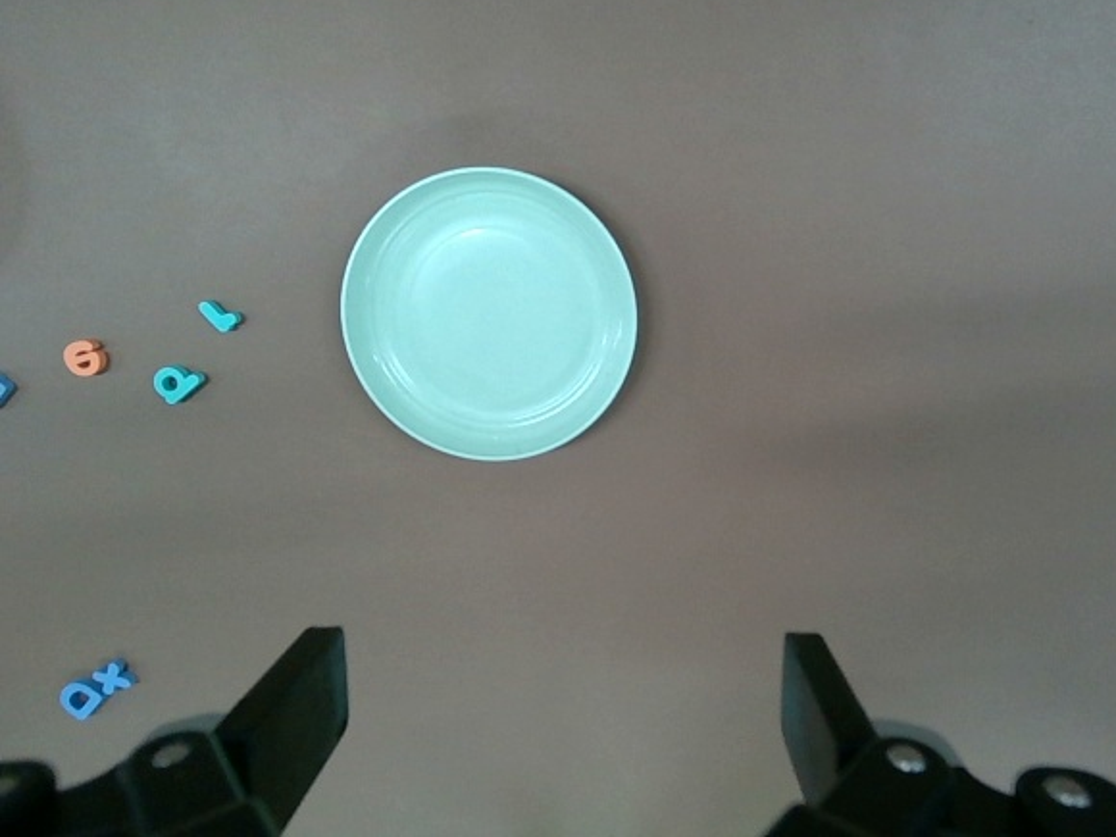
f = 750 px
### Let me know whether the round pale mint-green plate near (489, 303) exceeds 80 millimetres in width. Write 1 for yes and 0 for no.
1

